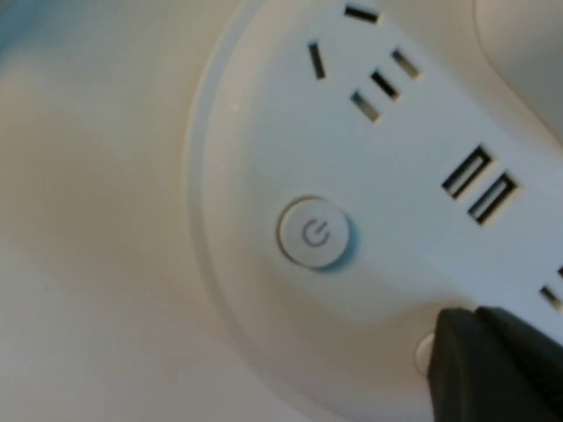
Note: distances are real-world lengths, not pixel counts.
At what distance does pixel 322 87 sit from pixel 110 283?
7.4 cm

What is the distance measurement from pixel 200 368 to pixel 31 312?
4.6cm

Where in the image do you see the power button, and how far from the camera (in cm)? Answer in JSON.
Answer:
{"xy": [314, 233], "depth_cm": 11.0}

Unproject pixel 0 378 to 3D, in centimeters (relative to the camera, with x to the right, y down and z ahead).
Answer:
(-7.2, 4.3, 13.5)

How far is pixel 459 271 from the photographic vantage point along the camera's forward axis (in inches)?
4.57

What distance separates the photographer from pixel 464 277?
0.116m

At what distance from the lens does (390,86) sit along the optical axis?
0.110 meters

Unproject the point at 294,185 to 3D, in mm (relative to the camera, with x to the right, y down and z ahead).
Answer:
(3, -5, 109)

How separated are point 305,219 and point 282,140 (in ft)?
0.055

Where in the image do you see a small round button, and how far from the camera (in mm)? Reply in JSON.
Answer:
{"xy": [421, 354], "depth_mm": 117}

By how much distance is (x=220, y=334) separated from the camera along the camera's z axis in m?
0.142

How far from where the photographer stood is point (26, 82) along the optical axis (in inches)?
5.06

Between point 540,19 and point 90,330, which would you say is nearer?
point 540,19

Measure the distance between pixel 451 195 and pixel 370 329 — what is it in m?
0.034

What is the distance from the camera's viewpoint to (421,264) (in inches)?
4.53

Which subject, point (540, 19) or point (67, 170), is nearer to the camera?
point (540, 19)

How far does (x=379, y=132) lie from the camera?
11.1 centimetres

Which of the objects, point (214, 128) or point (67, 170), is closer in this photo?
point (214, 128)

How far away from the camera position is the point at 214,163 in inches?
4.30
